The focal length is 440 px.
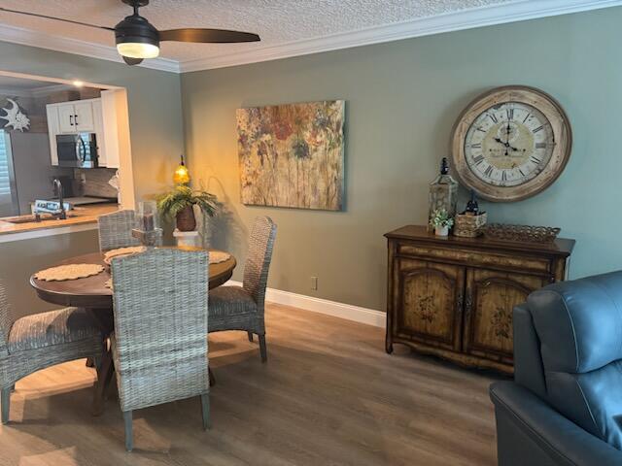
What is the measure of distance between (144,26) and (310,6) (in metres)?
1.09

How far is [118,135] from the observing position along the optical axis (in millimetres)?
4488

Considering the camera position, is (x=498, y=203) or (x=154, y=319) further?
(x=498, y=203)

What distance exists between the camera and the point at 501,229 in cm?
302

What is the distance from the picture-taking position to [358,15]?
3.13 m

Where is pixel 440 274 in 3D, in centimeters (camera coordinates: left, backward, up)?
(-90, -304, -29)

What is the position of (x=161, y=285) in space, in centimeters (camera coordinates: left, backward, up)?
(74, -218, -26)

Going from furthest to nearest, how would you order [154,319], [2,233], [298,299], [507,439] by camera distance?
[298,299] > [2,233] > [154,319] > [507,439]

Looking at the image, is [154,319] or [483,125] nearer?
[154,319]

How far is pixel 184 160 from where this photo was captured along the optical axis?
16.1 ft

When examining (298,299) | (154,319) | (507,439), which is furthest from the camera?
(298,299)

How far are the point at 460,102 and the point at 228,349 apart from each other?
2.60 m

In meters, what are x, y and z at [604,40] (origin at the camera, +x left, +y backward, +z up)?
(-1.85, -2.76, 1.21)

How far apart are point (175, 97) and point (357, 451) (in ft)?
13.1

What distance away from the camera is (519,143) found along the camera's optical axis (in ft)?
9.93

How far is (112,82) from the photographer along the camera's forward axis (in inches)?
163

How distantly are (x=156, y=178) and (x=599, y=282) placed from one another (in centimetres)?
416

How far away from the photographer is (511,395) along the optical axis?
1.65 metres

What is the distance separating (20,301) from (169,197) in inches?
61.0

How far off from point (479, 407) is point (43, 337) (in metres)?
2.59

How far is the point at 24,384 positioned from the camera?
294cm

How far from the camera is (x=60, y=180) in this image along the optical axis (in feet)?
20.8
